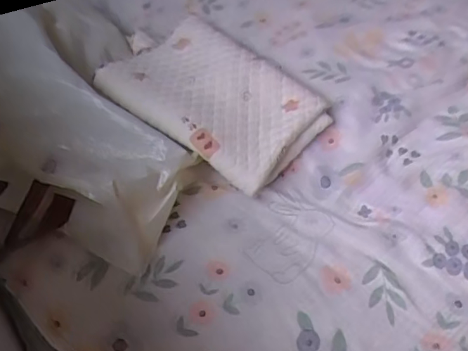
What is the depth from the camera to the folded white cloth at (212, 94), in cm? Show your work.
Edges: (110, 62), (275, 177)
True span parallel to the image plane ≈ 29.1 cm
Span in pixels = √((275 − 110)² + (177 − 62)²) = 201 px
Focal length ≈ 490 px
Depth = focal length × true span / span in pixels = 490 × 29.1 / 201 = 70.9 cm
